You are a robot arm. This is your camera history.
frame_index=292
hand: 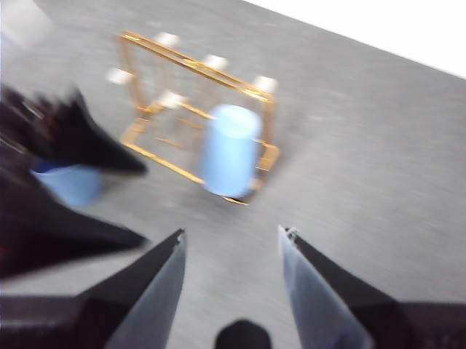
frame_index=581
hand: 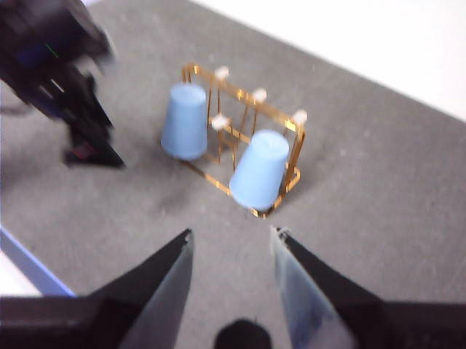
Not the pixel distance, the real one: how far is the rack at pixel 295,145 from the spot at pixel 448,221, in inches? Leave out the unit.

12.6

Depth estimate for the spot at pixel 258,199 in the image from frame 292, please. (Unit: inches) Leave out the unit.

19.8

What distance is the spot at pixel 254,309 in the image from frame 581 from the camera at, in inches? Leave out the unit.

18.4

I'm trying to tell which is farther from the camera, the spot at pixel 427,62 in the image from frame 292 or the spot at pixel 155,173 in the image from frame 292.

spot at pixel 427,62 in the image from frame 292

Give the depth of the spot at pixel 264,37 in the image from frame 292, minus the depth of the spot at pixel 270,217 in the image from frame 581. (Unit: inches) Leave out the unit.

6.2

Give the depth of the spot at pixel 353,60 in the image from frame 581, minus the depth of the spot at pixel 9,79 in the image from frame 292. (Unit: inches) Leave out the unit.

8.6

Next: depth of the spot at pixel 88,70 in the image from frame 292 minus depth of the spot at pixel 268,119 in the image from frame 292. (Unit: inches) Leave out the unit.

8.0

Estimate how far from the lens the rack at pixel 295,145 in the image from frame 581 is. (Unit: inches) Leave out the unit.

19.9

